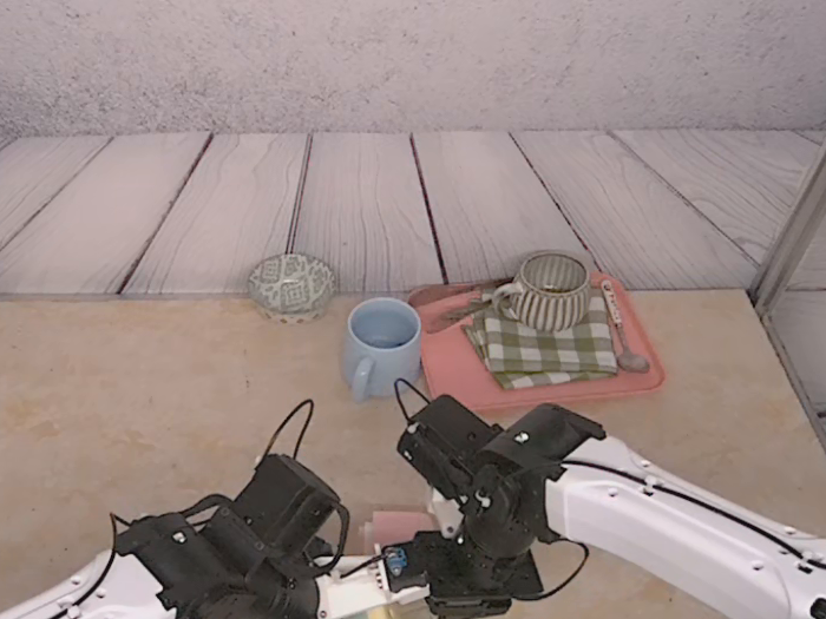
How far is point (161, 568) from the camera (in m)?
0.57
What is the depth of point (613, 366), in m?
1.14
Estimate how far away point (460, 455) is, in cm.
67.6
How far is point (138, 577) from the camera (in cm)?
55.6
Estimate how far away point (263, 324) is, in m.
1.19
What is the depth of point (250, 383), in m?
1.14
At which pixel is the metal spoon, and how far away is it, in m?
(631, 364), 1.144 m
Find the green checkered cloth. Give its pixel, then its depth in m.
(516, 356), 1.147 m
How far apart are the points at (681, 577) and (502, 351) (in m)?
0.64
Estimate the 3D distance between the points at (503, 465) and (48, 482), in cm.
62.5
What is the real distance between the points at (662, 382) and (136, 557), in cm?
80.6
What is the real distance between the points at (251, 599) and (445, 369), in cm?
59.9
